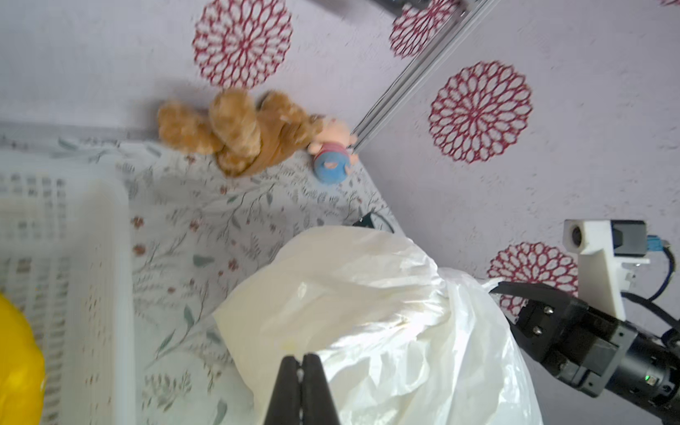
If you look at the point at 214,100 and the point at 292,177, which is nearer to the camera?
the point at 214,100

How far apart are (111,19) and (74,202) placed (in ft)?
0.69

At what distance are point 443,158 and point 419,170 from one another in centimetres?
6.8

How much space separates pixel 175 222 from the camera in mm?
375

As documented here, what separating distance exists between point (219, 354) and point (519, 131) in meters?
0.70

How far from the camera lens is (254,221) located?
46.0 cm

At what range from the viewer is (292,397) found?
7.0cm

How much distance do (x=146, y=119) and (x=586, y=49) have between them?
31.11 inches

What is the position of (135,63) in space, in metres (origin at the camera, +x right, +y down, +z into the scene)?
(-0.281, -0.192, 0.348)

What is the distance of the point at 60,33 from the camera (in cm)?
27.5

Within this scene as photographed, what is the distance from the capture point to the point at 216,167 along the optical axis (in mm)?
468

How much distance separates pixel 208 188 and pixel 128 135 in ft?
0.48

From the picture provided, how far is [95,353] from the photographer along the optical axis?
0.706 feet

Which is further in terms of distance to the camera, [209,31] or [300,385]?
[209,31]

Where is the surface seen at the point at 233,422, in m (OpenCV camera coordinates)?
(-0.122, 0.224, 0.303)

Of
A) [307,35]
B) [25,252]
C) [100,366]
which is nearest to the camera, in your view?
[100,366]

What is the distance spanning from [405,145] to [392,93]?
0.14 meters

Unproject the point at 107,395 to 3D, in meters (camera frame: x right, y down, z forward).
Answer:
(-0.172, 0.127, 0.185)

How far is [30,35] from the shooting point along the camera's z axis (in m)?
0.26

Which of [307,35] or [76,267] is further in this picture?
[307,35]

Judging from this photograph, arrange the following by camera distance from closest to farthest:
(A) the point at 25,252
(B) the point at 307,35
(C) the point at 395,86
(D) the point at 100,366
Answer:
1. (D) the point at 100,366
2. (A) the point at 25,252
3. (B) the point at 307,35
4. (C) the point at 395,86

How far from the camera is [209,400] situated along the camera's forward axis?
0.30 meters

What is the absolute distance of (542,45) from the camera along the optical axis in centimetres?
60.2
